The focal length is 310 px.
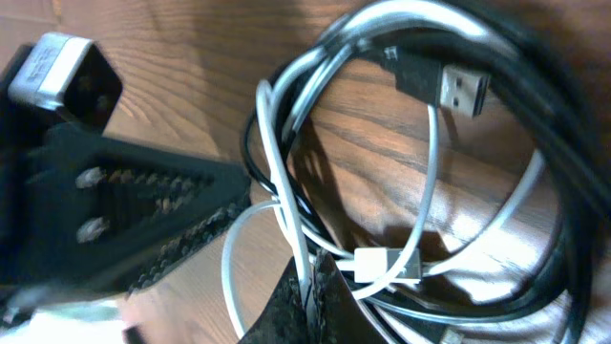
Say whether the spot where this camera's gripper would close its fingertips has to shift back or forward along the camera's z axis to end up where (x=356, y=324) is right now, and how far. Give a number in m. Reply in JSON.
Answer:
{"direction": "back", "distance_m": 0.038}

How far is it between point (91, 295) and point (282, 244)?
0.328ft

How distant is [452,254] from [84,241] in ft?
0.442

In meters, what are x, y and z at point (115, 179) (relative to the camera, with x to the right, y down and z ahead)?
(-0.079, 0.004, 0.129)

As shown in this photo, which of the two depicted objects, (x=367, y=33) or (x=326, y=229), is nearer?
(x=367, y=33)

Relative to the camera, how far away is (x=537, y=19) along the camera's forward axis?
8.6cm

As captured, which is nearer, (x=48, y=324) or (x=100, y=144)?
(x=100, y=144)

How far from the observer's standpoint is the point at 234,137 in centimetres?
21.1

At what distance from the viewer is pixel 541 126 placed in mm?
85

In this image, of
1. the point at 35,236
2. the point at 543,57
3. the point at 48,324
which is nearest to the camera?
the point at 543,57

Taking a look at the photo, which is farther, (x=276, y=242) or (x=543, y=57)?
(x=276, y=242)

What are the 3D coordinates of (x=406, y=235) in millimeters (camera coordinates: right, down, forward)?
(42, 27, 127)

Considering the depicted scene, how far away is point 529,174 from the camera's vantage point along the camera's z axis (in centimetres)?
9.3

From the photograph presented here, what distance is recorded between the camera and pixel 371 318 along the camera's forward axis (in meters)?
0.138

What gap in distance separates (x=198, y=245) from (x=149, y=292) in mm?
347

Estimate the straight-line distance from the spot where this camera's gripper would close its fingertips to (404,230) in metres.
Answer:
0.054

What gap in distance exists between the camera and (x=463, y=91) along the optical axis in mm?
94

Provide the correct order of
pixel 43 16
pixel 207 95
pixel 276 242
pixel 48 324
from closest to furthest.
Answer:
pixel 276 242, pixel 207 95, pixel 43 16, pixel 48 324

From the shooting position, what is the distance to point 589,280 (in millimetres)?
86

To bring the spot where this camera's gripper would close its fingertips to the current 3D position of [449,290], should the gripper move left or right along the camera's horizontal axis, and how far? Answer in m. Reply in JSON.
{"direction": "right", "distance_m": 0.056}

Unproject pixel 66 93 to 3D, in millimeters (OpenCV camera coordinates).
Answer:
(-115, -38, 149)

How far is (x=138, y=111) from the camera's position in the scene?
35.2 centimetres

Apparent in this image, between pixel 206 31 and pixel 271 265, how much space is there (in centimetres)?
16.7

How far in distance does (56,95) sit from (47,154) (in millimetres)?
46

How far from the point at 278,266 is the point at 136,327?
1.634 feet

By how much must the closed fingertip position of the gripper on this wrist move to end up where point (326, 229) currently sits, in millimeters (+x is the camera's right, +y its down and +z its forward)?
(12, -5, 62)

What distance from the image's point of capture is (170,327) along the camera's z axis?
394 millimetres
